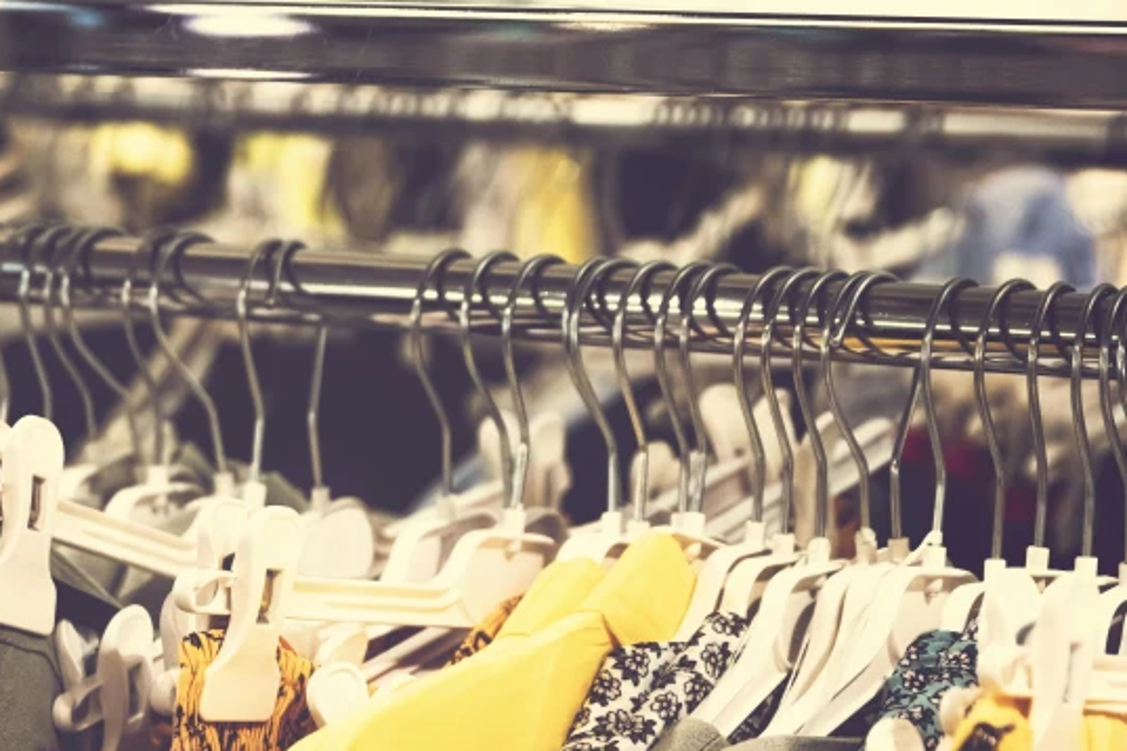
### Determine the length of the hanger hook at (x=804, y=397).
4.4 inches

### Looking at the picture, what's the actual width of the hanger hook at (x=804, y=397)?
1.7 inches

